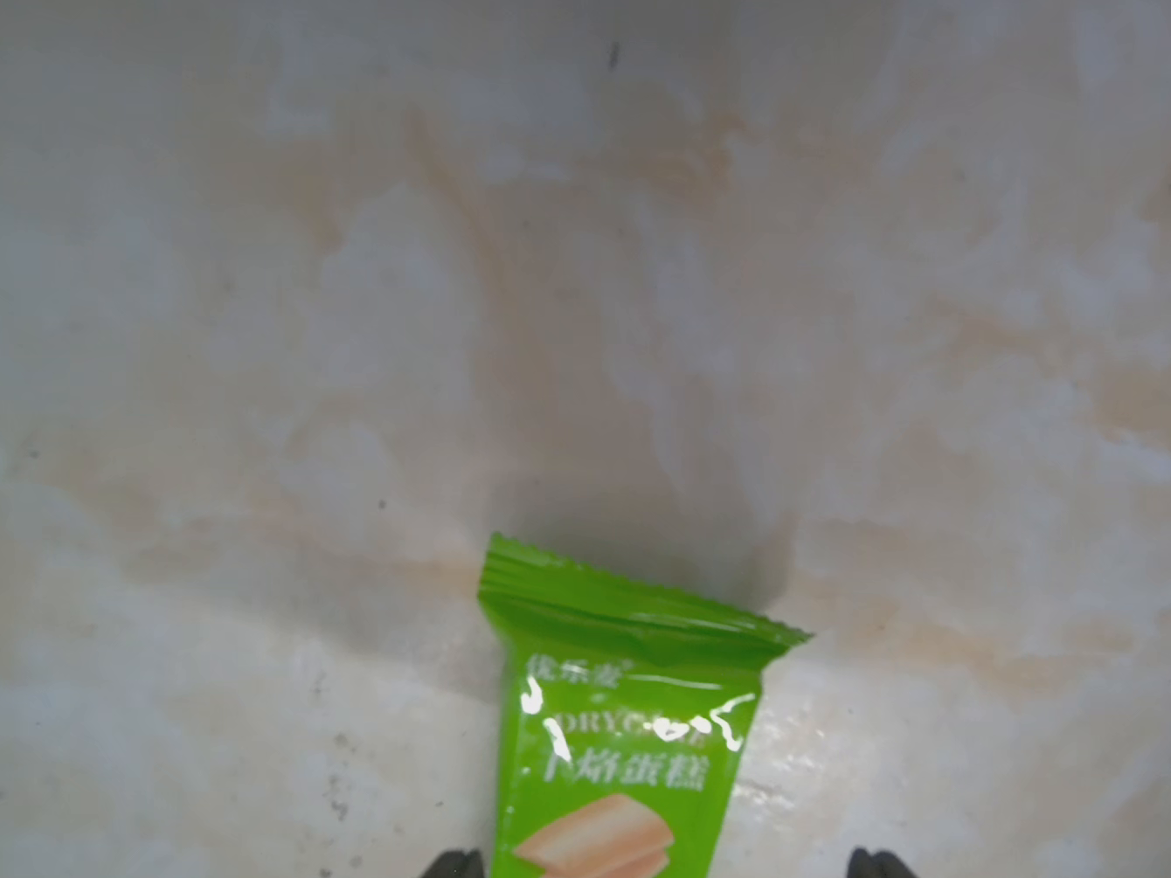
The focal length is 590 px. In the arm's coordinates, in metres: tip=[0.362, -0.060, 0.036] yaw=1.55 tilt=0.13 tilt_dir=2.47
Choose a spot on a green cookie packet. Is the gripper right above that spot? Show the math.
Green cookie packet: pixel (632, 681)
Where the gripper would land: (633, 800)
Offset right in the picture ≈ 0.001 m
Offset up in the picture ≈ 0.022 m
Picture right, in the arm's axes = (cos(yaw), sin(yaw)) = (cos(1.55), sin(1.55)) = (0.021, 1.000)
Picture up, in the arm's axes = (-sin(yaw), cos(yaw)) = (-1.000, 0.021)
Move = offset right × picture right + offset up × picture up = 0.001 × (0.021, 1.000) + 0.022 × (-1.000, 0.021) = (-0.022, 0.001) m
Goal = tip + move = (0.362, -0.060) + (-0.022, 0.001) = (0.340, -0.059) m
Distance to move = √((-0.022)² + 0.001²) = 0.022 m
Lined up (within 0.02 m)? 0.022 ≥ 0.02, so no
